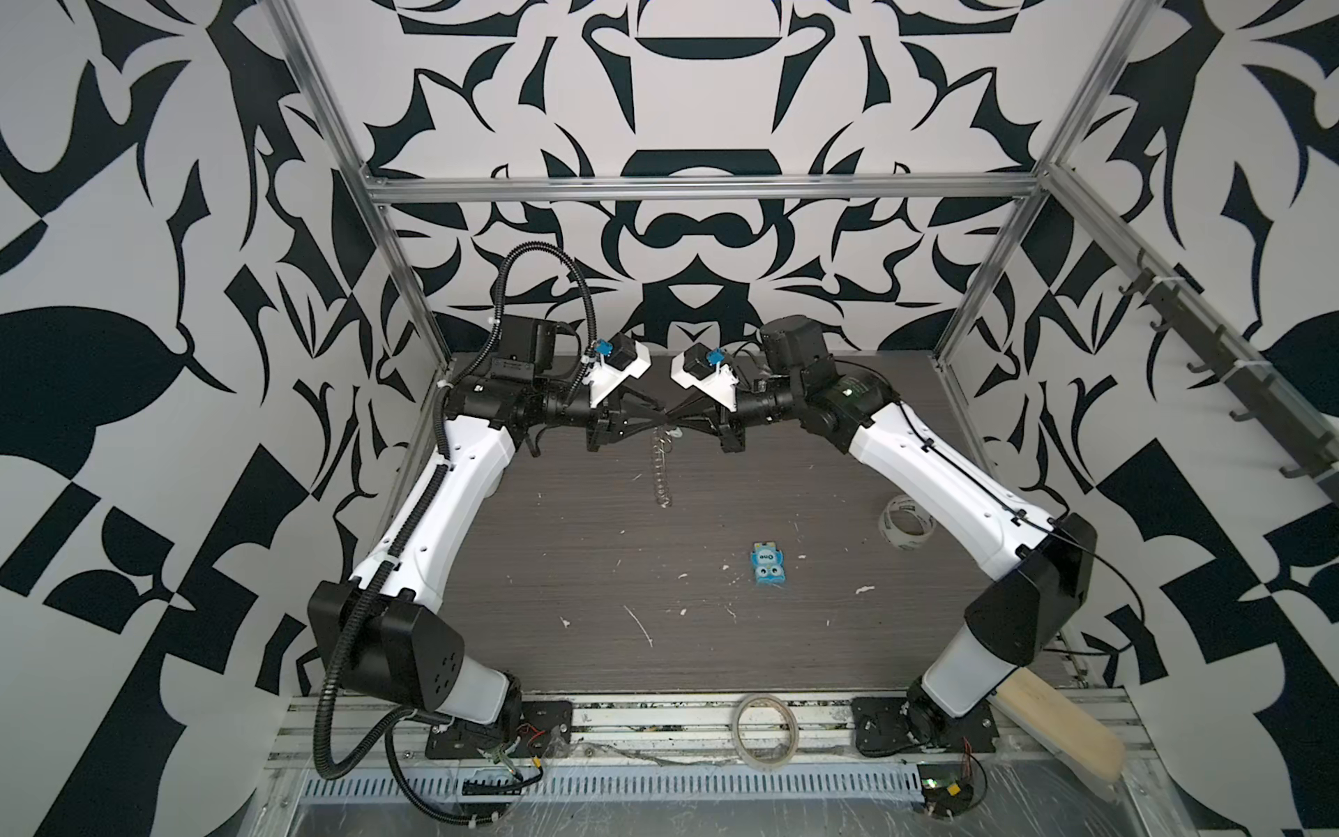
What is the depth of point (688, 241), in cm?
105.3
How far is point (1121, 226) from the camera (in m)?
0.781
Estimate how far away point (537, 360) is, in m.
0.609
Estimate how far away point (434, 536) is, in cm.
45.0
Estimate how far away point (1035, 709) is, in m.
0.741
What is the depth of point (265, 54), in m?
0.735
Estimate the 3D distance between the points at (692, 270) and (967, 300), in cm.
59.9
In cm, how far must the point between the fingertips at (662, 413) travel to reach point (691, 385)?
9.3
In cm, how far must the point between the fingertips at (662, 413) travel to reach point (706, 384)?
10.3
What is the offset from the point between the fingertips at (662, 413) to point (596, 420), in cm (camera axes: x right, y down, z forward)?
-7.5, 0.7, -8.6
